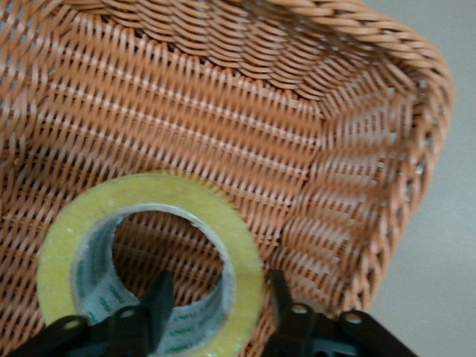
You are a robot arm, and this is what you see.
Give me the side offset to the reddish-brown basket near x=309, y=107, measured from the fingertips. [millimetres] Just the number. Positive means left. -56
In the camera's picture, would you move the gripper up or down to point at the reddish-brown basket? up
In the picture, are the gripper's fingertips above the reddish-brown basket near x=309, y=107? no
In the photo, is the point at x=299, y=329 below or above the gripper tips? below
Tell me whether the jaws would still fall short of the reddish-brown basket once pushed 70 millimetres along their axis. no
